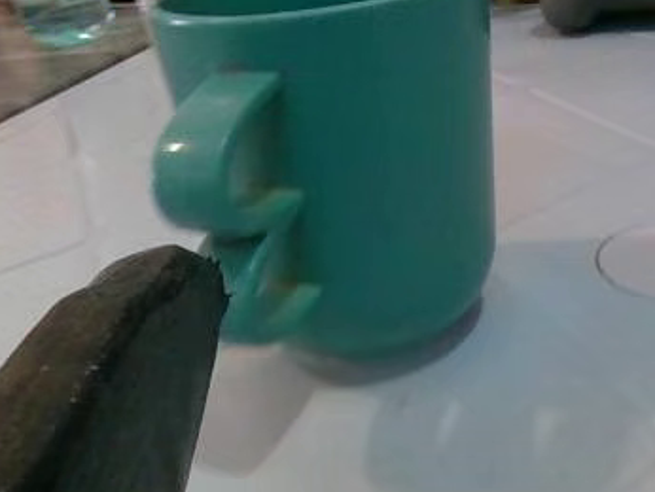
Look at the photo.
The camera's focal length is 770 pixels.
**Question:** What is the Euclidean distance between point 300,205 and the mug at 334,154?
**Answer:** about 12 mm

**Question:** From the camera's viewpoint, is point 158,345 closer in than point 300,205?
**Answer:** yes

**Question:** How far from the camera would you say the mug at 334,154 is?
**Answer:** about 154 mm

**Question:** Report the point-to-point distance between point 542,474 and point 158,345.
**Answer:** about 109 mm

**Question:** In this picture, how far from the camera is point 339,163?
**Answer:** about 155 mm

**Question:** Nearer to camera: point 139,439, or point 551,67?
**Answer:** point 139,439

